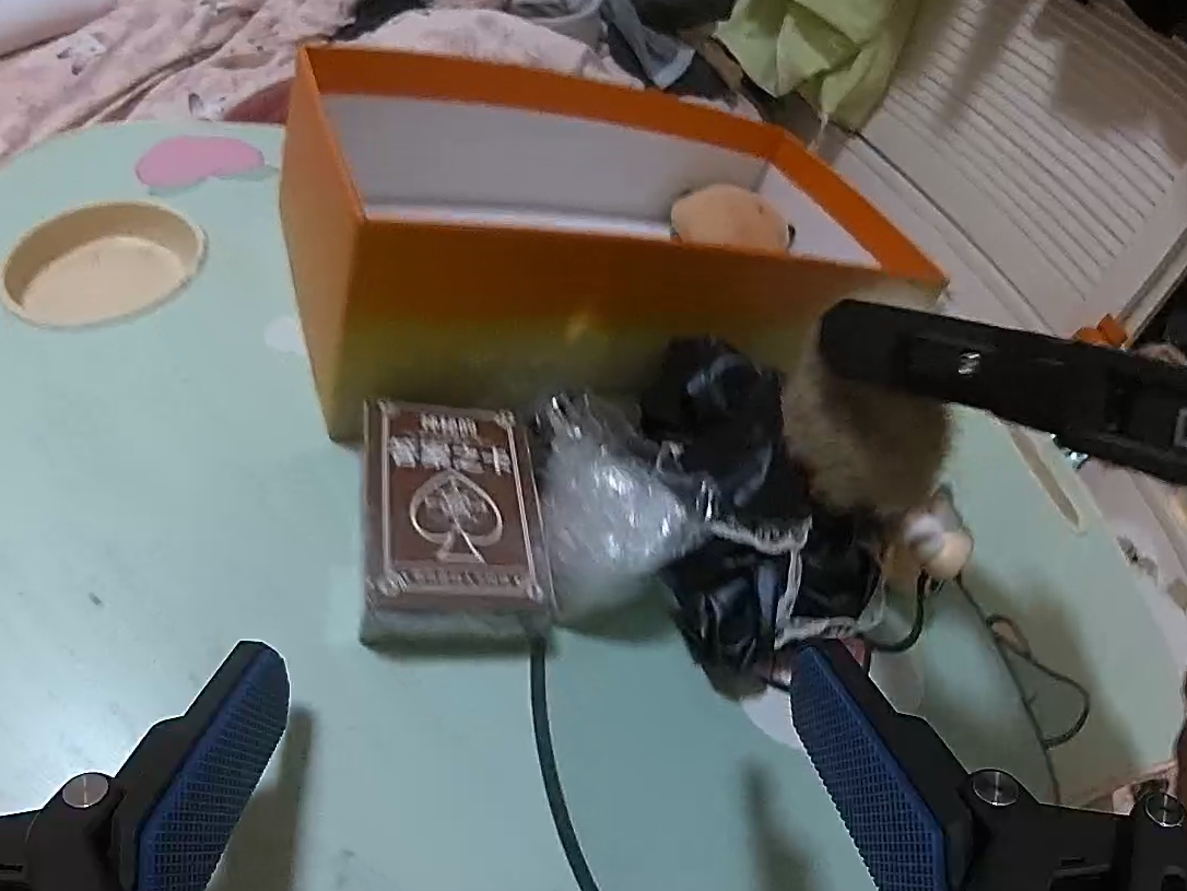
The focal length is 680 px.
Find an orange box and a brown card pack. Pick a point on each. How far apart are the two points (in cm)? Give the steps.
Orange box: at (481, 243), depth ≈ 14.0 cm
Brown card pack: at (450, 529), depth ≈ 13.6 cm
Offset in the image plane ≈ 6.1 cm
Depth offset = 14.0 − 13.6 = 0.4 cm
Straight-line distance = √(offset in the image plane² + depth offset²) = √(6.1² + 0.4²) = 6.1 cm
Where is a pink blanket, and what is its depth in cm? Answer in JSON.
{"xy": [201, 36], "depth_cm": 63.0}
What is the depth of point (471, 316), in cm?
15.5
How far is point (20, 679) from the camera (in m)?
0.101
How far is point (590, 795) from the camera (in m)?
0.127
